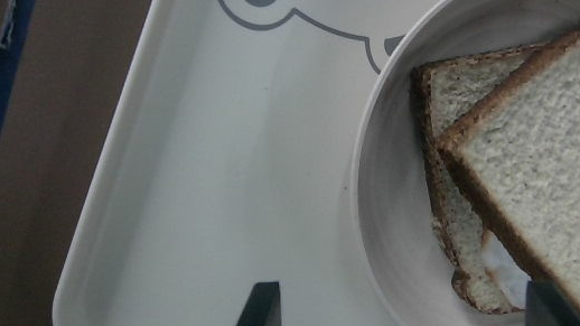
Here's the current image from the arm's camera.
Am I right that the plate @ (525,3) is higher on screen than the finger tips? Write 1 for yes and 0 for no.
1.
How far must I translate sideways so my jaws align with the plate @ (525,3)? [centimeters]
7 cm to the right.
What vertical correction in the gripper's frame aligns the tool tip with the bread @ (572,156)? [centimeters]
3 cm up.
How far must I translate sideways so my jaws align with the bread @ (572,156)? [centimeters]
8 cm to the right.
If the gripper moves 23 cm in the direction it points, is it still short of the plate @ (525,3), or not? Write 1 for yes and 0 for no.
0
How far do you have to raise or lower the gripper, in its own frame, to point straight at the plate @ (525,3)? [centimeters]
10 cm up.
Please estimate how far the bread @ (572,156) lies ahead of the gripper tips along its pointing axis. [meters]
Approx. 0.08 m.
